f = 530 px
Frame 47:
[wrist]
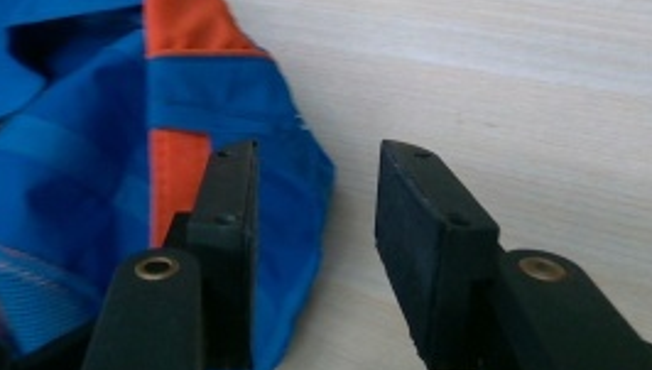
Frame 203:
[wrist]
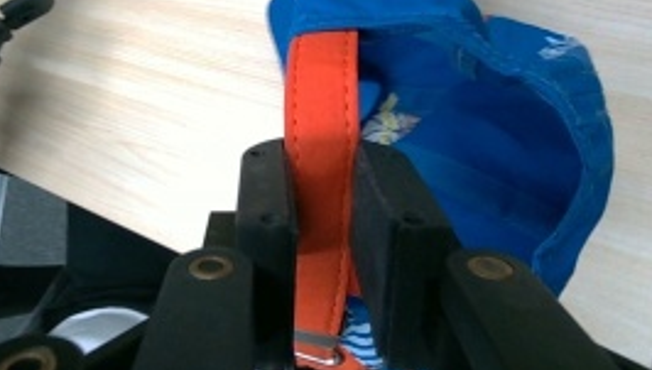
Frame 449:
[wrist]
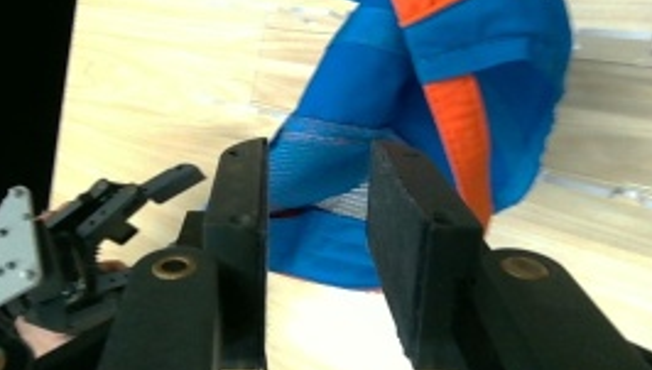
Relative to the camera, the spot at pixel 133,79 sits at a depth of 49.4 centimetres.
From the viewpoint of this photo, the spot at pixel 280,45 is 39.5 centimetres away.
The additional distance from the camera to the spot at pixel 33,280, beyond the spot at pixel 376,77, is 8.5 centimetres.
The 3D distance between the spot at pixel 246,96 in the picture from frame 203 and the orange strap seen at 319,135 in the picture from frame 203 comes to 27.6 centimetres.
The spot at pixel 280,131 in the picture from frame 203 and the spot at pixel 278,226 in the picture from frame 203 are 30.0 centimetres apart.
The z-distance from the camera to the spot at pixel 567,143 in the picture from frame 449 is 29.4 centimetres.
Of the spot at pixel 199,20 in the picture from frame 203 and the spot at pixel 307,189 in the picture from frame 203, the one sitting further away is the spot at pixel 199,20 in the picture from frame 203.
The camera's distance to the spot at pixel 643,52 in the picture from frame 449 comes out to 27.1 centimetres.
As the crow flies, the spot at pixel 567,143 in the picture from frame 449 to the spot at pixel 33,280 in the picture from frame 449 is 29.3 centimetres.
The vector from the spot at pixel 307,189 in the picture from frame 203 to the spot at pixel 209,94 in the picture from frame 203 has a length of 29.5 centimetres.
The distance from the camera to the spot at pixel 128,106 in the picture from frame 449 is 49.8 centimetres.
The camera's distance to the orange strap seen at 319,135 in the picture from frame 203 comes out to 11.5 centimetres.
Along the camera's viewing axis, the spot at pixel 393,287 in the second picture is 8.0 centimetres out.
